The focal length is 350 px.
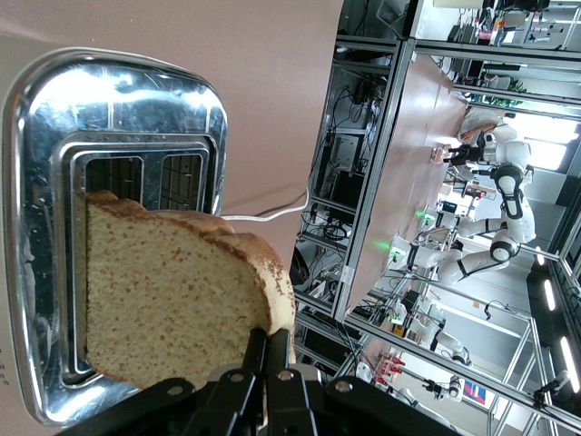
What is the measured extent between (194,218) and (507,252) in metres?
1.770

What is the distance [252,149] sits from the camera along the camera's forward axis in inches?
23.88

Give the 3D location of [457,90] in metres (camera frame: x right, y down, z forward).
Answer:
(1.038, -0.810, 2.191)

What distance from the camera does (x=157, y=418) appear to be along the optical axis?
9.9 cm

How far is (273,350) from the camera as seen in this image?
0.138 m

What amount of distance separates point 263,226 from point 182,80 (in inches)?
19.87

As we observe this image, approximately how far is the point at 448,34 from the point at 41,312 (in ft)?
5.988

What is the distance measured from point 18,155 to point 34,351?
0.110 m

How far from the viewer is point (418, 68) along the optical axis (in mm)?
1317

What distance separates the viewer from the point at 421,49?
4.117ft

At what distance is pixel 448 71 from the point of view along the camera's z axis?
181.4 centimetres

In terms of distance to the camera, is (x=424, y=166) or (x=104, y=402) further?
(x=424, y=166)

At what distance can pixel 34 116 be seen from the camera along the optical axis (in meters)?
0.158

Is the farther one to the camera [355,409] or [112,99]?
[112,99]

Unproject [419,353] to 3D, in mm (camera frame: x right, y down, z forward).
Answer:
(523, 553, 1438)

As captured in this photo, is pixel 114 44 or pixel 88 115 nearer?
pixel 88 115

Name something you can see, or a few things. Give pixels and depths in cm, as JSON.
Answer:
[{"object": "bread", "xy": [173, 300], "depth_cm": 18.1}]

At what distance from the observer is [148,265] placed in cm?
18.4
